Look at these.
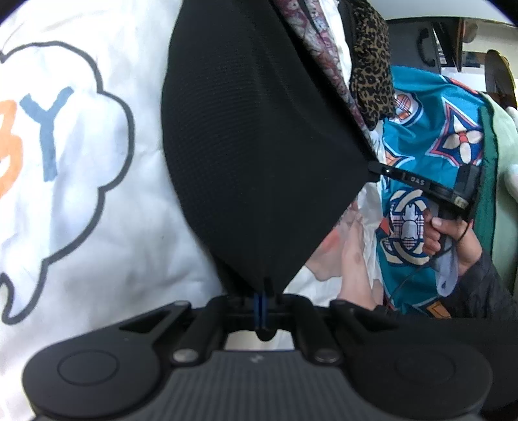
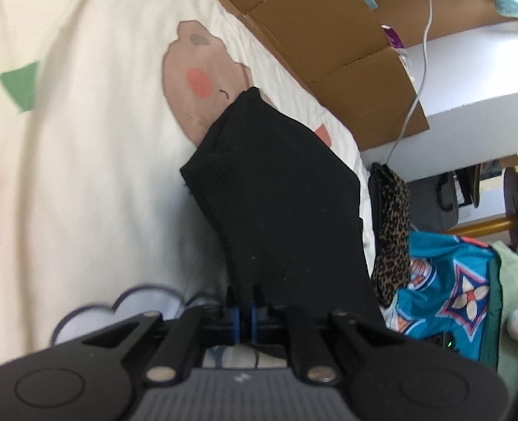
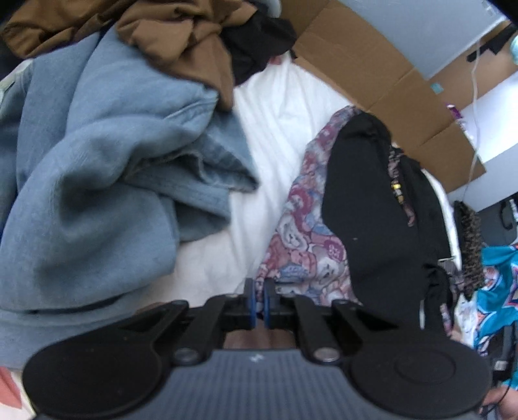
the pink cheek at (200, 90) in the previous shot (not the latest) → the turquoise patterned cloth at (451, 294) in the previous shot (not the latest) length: 77.5 centimeters
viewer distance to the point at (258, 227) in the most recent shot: 25.1 centimeters
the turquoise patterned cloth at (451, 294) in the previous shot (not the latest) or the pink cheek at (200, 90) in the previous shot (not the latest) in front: the pink cheek
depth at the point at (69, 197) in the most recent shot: 7.7 centimeters
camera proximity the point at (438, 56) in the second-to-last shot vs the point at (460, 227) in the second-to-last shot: the point at (438, 56) in the second-to-last shot
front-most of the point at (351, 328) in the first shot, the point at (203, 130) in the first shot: the point at (351, 328) in the first shot
